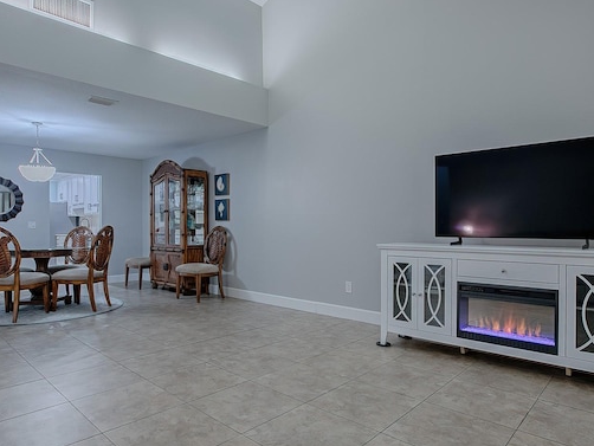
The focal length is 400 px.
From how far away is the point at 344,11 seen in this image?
14.9 feet

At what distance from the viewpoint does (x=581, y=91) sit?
3061mm

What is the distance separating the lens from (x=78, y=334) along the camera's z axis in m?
3.66

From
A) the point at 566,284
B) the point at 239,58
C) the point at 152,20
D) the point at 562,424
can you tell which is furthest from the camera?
the point at 239,58

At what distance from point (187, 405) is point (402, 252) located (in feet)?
6.68

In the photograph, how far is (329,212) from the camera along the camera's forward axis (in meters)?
4.56

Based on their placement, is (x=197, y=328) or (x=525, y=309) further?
(x=197, y=328)

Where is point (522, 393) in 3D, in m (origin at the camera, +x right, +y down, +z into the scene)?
(1.36, 1.03, 2.44)

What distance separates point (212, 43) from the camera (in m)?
4.93

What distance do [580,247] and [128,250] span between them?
6982 mm

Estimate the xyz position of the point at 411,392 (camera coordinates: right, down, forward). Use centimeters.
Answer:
(69, 103, 243)

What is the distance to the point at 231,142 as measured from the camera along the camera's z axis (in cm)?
583

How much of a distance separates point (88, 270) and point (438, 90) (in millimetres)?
4286

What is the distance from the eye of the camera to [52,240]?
8.90 m

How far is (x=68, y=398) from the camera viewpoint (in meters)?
2.25

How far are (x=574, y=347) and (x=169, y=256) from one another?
518cm

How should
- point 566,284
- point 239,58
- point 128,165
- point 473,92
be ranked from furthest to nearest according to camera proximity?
point 128,165
point 239,58
point 473,92
point 566,284

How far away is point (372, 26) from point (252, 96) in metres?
1.63

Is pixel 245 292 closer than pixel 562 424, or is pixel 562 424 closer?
pixel 562 424

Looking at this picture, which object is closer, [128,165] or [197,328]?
[197,328]

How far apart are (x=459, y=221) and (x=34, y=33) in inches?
148

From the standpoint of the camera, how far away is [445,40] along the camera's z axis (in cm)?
375

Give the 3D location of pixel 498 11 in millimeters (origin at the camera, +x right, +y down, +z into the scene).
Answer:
(1641, -1723, 3449)
